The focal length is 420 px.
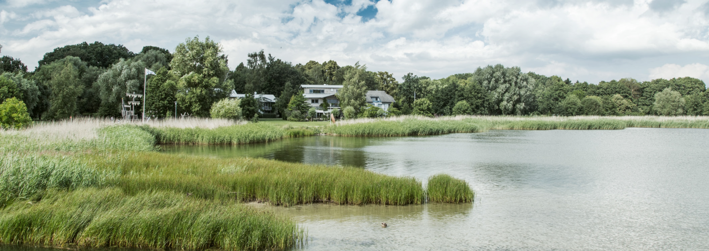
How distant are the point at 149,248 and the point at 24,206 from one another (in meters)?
2.52

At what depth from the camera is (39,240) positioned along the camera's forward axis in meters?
6.45

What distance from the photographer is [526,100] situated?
69000 millimetres

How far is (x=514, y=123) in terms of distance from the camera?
49.6 metres

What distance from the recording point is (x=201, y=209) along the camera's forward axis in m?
7.33

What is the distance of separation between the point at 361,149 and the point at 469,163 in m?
8.03

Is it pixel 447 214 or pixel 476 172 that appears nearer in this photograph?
pixel 447 214

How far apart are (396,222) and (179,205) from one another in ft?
13.7

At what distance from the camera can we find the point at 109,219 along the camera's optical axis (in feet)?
22.0

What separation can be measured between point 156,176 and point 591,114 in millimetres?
81716

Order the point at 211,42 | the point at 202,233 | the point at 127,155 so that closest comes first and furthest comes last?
1. the point at 202,233
2. the point at 127,155
3. the point at 211,42

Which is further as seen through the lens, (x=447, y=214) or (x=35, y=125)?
(x=35, y=125)

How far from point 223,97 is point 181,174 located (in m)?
32.4

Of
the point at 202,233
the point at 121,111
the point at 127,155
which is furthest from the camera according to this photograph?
the point at 121,111

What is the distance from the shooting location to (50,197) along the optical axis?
25.5ft

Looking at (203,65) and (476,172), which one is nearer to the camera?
(476,172)

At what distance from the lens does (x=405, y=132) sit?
3803 centimetres

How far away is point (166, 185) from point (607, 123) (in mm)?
51964

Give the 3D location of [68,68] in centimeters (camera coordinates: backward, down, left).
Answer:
(-5038, -676, 3419)

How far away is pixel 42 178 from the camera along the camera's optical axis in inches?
332

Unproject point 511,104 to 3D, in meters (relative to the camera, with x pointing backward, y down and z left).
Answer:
(-66.69, -3.28, -24.90)

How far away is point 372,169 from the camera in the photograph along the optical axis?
53.3ft

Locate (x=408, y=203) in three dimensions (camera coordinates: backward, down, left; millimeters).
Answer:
(-10367, 1919, -1342)
